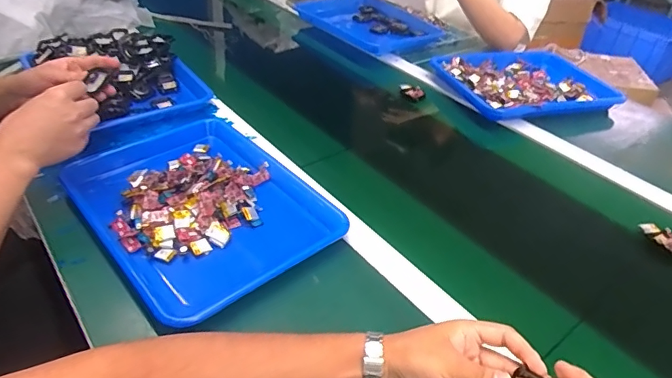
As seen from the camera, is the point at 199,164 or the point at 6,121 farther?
the point at 199,164

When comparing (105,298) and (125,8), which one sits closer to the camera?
(105,298)

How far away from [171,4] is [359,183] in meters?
0.877

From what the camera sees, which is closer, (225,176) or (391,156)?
(225,176)

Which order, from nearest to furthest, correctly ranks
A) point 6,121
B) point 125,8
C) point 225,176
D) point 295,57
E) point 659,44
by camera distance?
1. point 6,121
2. point 225,176
3. point 125,8
4. point 295,57
5. point 659,44

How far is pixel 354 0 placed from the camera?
1254 mm

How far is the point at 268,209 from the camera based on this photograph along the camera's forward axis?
63.4cm

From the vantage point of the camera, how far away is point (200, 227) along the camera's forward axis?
1.874ft

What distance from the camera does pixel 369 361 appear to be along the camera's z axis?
411mm

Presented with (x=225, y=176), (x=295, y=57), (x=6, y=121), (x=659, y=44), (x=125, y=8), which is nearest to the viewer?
(x=6, y=121)

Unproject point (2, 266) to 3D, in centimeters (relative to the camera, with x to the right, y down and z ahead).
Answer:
(-47.9, 11.1, 68.6)

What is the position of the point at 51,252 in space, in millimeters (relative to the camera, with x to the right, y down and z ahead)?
(-326, 72, 549)

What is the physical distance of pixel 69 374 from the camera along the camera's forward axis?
35.0cm

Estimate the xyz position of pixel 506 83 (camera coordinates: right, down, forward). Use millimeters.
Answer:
(330, -205, 928)

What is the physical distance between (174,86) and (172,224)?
38.5cm

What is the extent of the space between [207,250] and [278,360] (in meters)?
0.205

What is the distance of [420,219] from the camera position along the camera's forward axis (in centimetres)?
72.4

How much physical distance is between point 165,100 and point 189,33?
1.159 feet

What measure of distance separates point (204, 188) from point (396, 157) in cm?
95.1

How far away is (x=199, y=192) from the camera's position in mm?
591

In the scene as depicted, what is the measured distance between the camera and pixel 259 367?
393 millimetres

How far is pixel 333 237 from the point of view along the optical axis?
0.562 meters

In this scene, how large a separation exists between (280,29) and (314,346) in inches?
43.58
